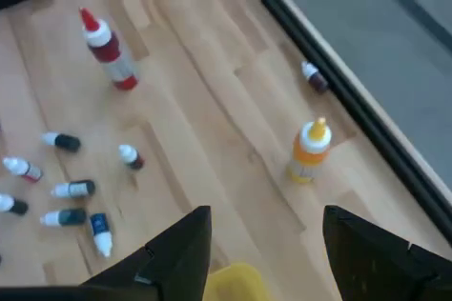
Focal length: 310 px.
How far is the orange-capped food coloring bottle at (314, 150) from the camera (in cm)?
29.2
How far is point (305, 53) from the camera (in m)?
0.426
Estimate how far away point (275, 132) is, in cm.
39.1
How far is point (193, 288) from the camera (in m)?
0.079
